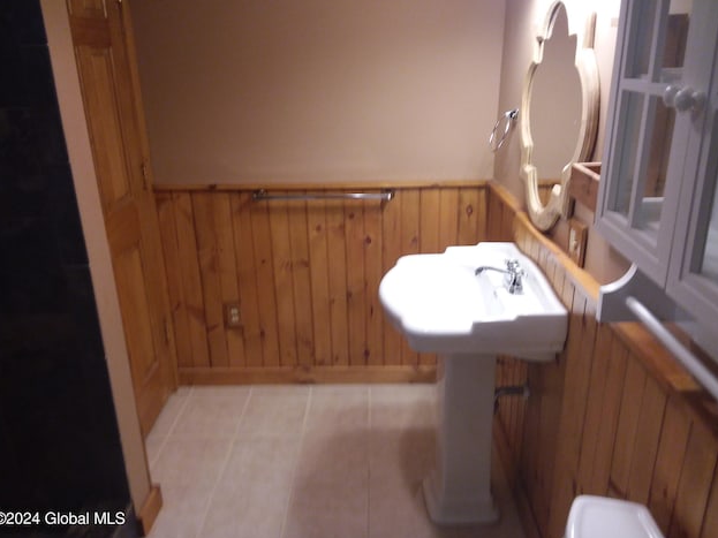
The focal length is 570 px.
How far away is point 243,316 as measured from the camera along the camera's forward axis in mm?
2756

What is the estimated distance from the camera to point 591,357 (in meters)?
1.38

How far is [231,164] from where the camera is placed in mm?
2543

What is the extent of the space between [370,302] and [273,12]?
4.37 feet

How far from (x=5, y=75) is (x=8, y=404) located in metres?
1.01

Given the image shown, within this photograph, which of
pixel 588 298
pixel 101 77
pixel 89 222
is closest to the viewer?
pixel 588 298

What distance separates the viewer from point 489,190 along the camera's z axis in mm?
2506

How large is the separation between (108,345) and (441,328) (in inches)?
39.5

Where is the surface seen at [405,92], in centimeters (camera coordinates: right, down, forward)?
(20, -75, 242)

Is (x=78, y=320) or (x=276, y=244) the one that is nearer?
(x=78, y=320)

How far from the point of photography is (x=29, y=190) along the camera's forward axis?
5.19 feet

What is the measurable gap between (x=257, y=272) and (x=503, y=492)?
1.41 m

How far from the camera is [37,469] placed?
6.14 feet

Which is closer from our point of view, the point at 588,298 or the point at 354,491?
the point at 588,298

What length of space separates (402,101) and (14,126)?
4.83 feet

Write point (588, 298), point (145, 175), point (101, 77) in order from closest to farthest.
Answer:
point (588, 298)
point (101, 77)
point (145, 175)

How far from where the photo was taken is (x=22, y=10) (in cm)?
142

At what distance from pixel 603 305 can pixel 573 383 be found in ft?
1.76

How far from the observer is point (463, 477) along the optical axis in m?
1.95

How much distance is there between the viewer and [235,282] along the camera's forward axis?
2699 millimetres

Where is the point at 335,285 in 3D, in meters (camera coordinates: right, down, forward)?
(-0.11, 0.08, 2.70)

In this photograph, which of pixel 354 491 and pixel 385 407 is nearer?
pixel 354 491

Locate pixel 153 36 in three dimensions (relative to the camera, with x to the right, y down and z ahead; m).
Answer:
(-0.85, -0.97, 2.37)
